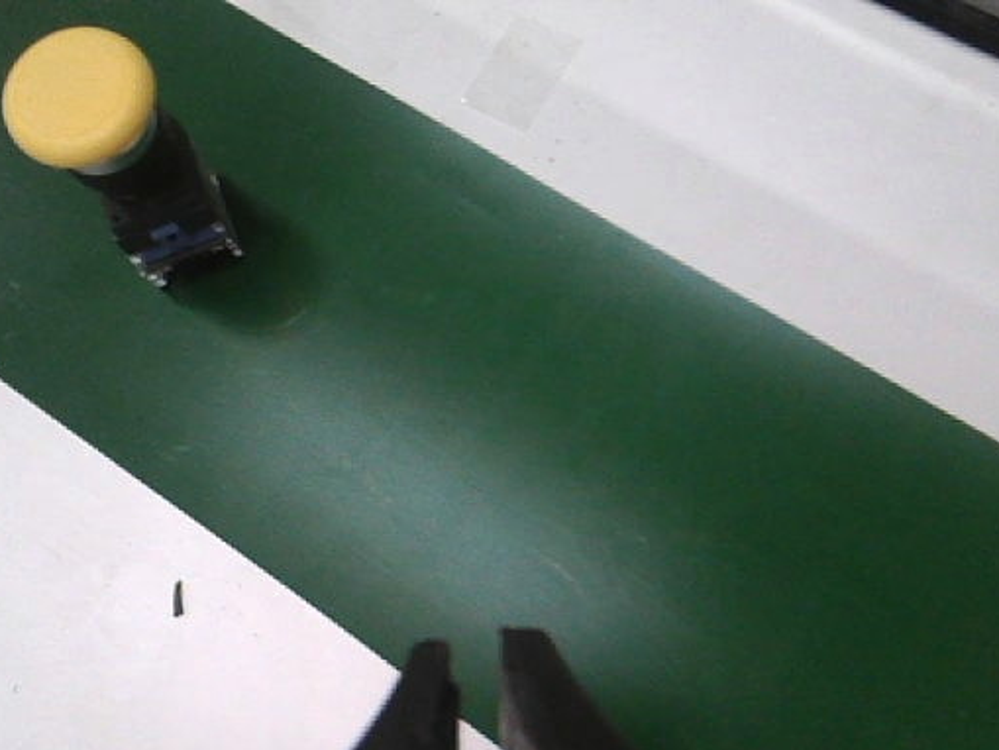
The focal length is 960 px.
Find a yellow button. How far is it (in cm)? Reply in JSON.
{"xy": [77, 97], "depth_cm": 22.7}
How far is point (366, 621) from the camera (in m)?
0.27
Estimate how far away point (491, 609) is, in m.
0.27
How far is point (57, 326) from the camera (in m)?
0.31
